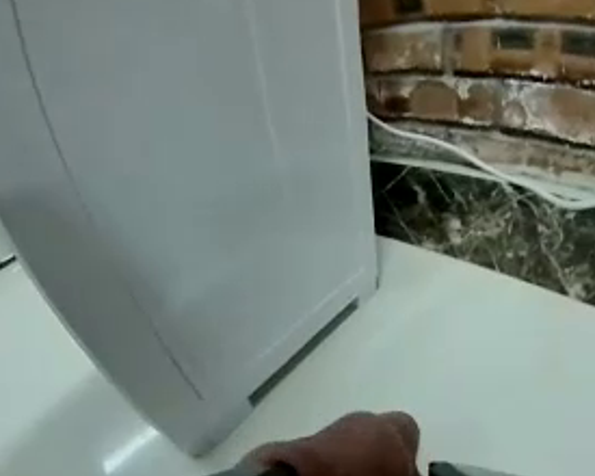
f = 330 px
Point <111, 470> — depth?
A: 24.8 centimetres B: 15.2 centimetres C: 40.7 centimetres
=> A: 24.8 centimetres
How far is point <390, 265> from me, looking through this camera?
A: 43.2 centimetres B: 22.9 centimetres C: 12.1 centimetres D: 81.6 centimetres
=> A: 43.2 centimetres
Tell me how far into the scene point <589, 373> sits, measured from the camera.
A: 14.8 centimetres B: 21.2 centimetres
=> B: 21.2 centimetres
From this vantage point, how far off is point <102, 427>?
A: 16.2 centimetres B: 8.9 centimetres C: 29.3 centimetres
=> C: 29.3 centimetres
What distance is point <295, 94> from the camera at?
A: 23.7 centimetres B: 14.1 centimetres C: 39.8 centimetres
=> A: 23.7 centimetres
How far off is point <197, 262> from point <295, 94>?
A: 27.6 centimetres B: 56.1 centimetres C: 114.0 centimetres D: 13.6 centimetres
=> D: 13.6 centimetres
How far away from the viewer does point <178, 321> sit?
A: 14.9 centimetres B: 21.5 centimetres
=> B: 21.5 centimetres
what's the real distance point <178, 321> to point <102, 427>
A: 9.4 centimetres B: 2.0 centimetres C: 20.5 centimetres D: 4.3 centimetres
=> C: 20.5 centimetres
